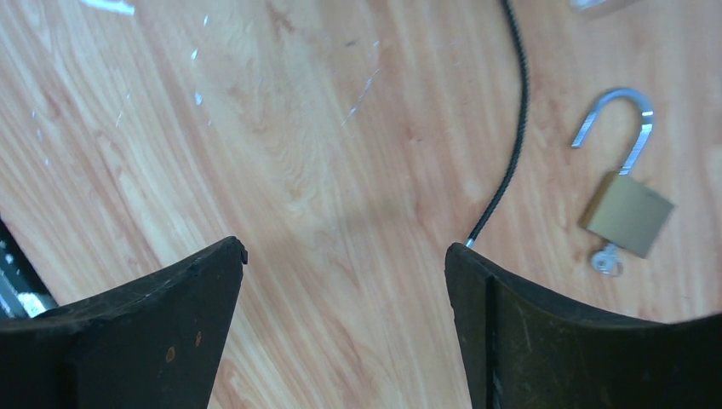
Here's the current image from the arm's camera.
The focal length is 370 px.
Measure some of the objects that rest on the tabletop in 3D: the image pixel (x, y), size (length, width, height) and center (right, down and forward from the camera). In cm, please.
- brass padlock: [624, 211], [15.1, 7.5, 1.5], [20.7, -1.2, 29.2] cm

